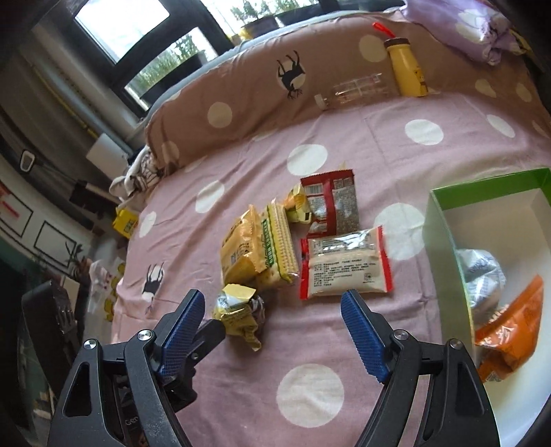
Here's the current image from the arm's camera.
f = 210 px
**Question:** Okay, how far behind the spot at pixel (340, 166) does the spot at pixel (255, 129) sit?
**Answer:** 19.0cm

**Question:** Could you estimate how far the spot at pixel (203, 171) is from the camera?
**Answer:** 45.5cm

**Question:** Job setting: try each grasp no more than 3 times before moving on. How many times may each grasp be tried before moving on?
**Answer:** Each grasp may be tried up to 3 times.

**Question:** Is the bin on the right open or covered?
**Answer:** Open, with no lid

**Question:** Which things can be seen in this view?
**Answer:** There are several wrapped packets, a yellow squeeze bottle with a red tip, a spotted cloth, a bin, a window and a gripper.

**Question:** closer to camera: the white packet at (346, 266) or the spot at pixel (430, 204)?
**Answer:** the spot at pixel (430, 204)

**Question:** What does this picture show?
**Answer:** A robot's black and blue-grey gripper reaches over a pink spotted cloth scattered with wrapped snack packets, beside a green-rimmed white bin.

